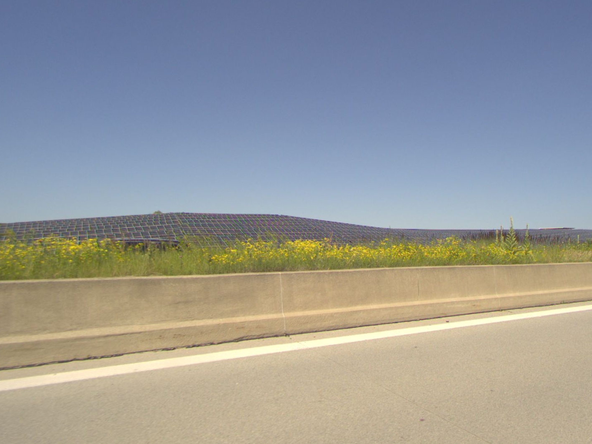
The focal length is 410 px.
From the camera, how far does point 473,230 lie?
40.4 ft

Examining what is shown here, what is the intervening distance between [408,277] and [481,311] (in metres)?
1.85

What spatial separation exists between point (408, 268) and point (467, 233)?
5.10 meters

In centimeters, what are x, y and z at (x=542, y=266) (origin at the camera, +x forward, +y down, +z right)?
(936, 102, 585)

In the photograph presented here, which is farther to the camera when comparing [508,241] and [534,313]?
[508,241]

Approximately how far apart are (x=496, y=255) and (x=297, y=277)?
17.1 feet

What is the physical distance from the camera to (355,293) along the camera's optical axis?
6843 mm

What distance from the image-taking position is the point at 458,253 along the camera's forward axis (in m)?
8.53

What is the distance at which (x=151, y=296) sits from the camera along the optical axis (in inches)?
212

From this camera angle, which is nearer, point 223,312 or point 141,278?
point 141,278

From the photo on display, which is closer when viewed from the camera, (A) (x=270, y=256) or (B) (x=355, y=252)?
(A) (x=270, y=256)

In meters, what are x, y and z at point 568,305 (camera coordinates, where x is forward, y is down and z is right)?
(8.72, 1.77, 6.04)

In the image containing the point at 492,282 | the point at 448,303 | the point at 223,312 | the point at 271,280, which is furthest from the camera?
the point at 492,282

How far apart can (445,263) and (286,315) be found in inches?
153

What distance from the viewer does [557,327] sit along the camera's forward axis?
653 centimetres

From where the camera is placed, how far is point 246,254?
7.30 m

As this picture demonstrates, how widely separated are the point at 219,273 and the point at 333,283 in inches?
73.2

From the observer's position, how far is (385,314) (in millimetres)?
6998

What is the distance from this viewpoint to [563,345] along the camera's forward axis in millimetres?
5494

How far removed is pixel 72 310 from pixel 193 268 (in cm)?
166

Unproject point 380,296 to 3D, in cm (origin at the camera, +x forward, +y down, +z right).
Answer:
(704, 124, 148)

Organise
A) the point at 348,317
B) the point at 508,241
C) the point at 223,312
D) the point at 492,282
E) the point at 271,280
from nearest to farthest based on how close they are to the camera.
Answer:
the point at 223,312
the point at 271,280
the point at 348,317
the point at 492,282
the point at 508,241

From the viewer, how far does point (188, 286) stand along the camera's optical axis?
5.66m
